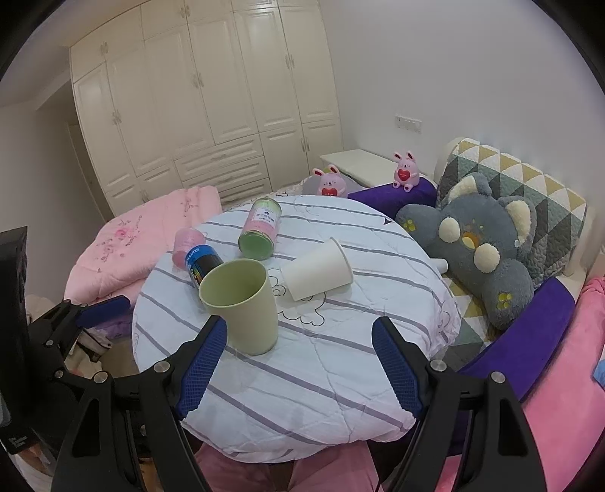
In terms of depth, which comes first from the camera: the surface at (x=445, y=163) or the surface at (x=245, y=343)? the surface at (x=245, y=343)
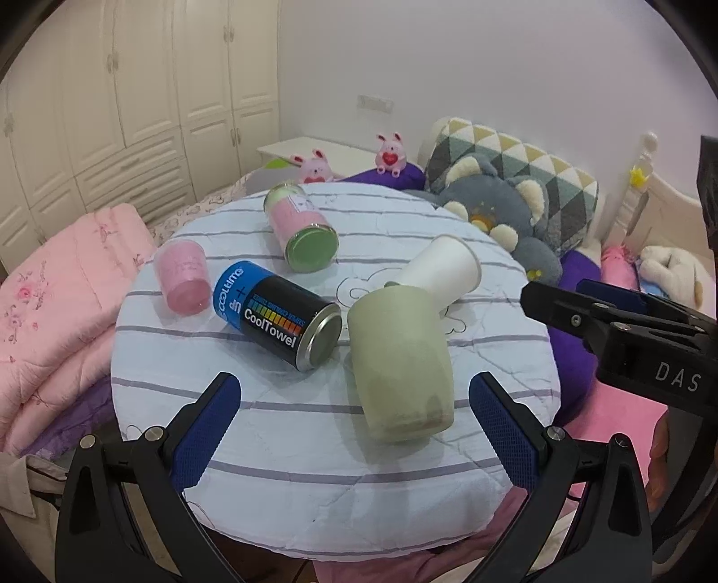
In terms of depth, which comes first from the camera: the surface at (x=502, y=422) or the surface at (x=433, y=145)? the surface at (x=502, y=422)
